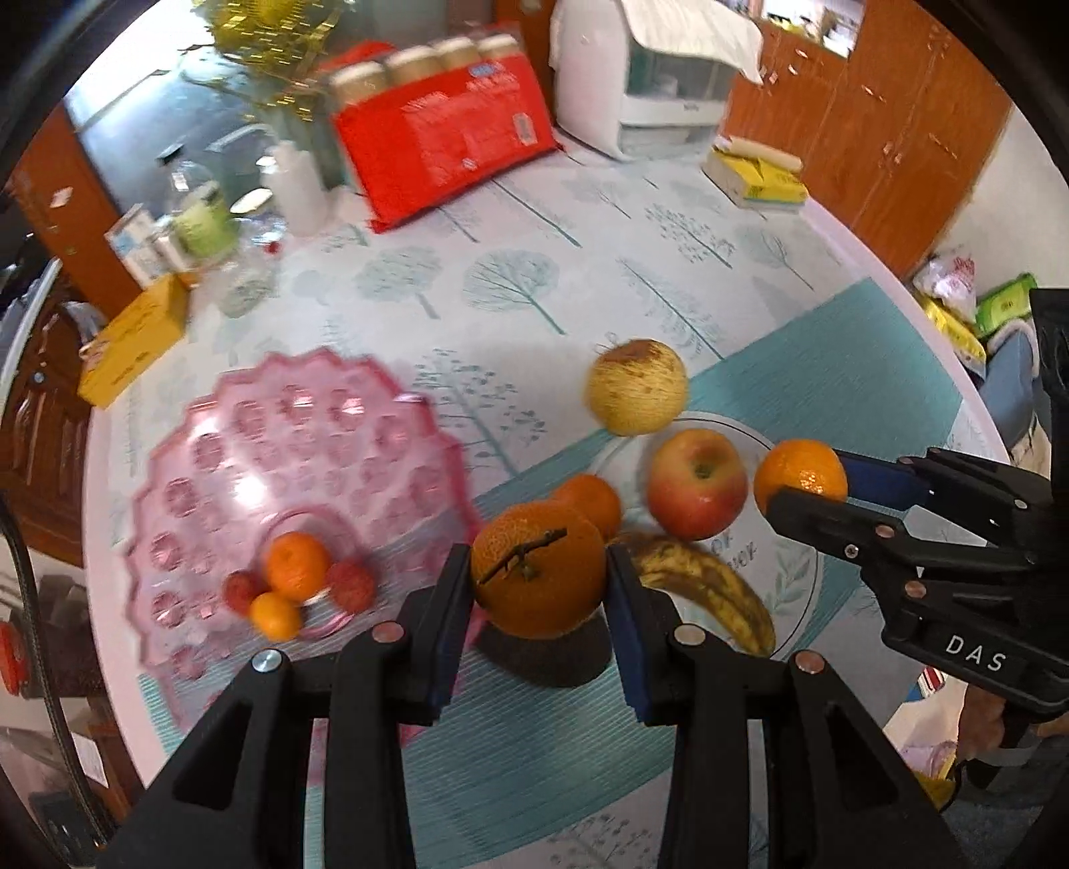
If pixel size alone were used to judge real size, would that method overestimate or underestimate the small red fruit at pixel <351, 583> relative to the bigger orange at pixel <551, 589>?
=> Underestimate
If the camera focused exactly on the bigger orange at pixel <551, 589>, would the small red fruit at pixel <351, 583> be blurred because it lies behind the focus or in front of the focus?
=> Behind the focus
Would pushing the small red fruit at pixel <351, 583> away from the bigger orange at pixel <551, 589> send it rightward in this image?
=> No
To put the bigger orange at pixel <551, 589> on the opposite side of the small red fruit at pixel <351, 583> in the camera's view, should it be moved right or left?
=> Left
